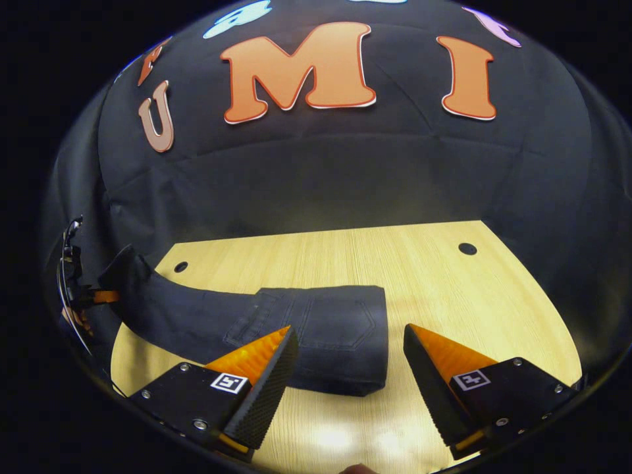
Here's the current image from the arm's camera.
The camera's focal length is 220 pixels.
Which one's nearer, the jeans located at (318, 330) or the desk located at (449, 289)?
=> The jeans.
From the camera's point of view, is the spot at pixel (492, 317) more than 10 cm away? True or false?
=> True.
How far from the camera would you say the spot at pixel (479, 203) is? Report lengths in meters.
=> 0.51 m.
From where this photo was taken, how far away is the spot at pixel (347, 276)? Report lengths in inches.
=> 19 in.
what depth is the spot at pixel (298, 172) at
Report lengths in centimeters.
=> 51 cm.
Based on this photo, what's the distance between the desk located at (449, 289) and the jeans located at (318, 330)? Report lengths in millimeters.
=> 291 mm.
